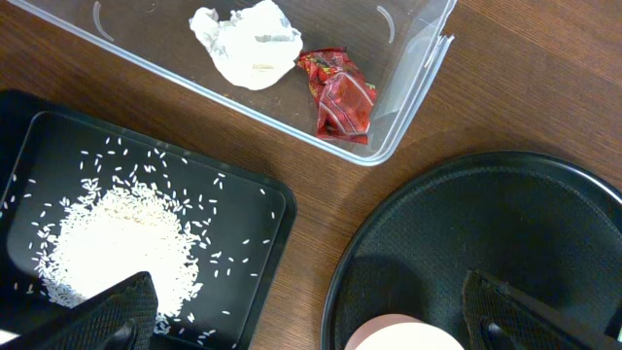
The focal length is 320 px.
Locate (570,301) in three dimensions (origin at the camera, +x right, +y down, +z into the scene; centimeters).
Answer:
(27.1, 13.2, 32.7)

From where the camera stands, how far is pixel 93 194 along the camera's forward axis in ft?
0.961

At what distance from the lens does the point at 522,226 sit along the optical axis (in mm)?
323

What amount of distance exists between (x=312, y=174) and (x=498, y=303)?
24.1 cm

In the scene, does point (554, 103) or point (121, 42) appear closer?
point (121, 42)

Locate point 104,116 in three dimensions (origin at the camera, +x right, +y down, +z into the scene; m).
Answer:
(-0.198, -0.057, 0.298)

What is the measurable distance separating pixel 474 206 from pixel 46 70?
1.434ft

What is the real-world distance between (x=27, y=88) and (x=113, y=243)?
0.544 ft

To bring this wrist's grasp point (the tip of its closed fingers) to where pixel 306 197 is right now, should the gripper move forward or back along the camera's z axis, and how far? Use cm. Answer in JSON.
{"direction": "forward", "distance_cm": 21.7}

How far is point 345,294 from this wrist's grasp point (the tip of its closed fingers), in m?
0.231

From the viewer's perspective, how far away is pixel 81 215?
29.2 centimetres

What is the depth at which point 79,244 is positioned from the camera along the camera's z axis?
0.957ft

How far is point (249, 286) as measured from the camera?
30.4 cm

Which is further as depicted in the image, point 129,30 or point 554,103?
point 554,103

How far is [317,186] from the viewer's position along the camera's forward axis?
31.3cm

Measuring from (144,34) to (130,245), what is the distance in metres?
0.202

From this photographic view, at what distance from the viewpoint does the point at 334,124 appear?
9.82 inches

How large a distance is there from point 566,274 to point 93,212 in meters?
0.477

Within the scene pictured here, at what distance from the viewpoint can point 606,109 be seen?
0.339 meters

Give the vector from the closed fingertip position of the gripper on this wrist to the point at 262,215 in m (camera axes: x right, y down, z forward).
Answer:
(-0.047, 0.004, 0.211)

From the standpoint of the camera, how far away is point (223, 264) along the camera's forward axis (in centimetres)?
30.2

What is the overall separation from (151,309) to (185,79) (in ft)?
0.830

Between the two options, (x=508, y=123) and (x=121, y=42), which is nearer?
(x=121, y=42)

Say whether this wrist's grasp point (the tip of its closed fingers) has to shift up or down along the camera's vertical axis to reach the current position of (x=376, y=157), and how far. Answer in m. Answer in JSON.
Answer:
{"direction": "up", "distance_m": 0.046}

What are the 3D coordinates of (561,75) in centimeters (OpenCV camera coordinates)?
(26.8, -10.8, 33.6)
